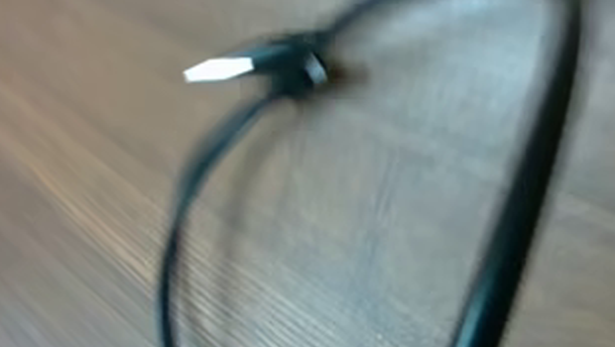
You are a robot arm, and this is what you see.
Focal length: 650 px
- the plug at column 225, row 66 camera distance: 21.9 centimeters
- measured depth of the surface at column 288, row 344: 21.0 centimeters
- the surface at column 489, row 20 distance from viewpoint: 15.1 centimeters
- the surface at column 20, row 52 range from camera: 32.9 centimeters
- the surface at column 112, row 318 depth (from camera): 28.7 centimeters
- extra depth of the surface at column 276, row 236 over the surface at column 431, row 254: 4.2 centimeters
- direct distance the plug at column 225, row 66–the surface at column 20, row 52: 15.7 centimeters
